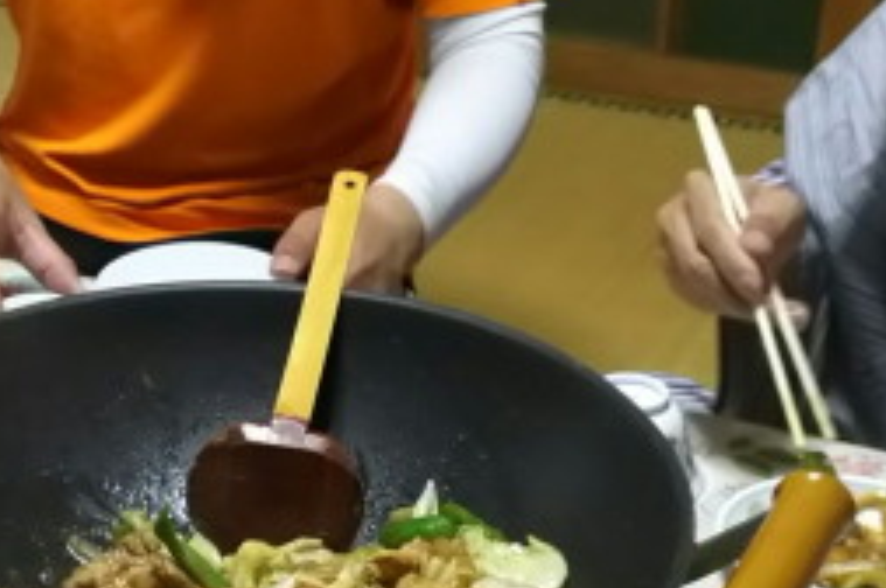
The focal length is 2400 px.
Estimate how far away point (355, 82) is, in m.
1.430
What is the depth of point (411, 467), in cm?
94.4
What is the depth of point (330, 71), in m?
1.411
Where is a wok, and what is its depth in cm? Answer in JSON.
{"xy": [131, 435], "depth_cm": 94.6}
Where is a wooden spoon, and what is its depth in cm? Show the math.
Pixel: (288, 446)
Edge pixels: (260, 540), (355, 173)
Apparent span = √((355 − 260)² + (540 − 173)²) = 379 px
Actual span ≈ 14.6 cm
Distance = focal length × actual span / apparent span = 2400 × 14.6 / 379 = 92.5 cm
